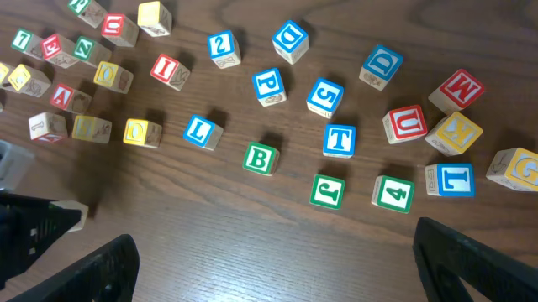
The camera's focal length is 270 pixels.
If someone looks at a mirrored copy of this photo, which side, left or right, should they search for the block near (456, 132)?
left
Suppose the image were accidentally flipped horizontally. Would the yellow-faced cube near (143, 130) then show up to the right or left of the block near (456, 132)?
right
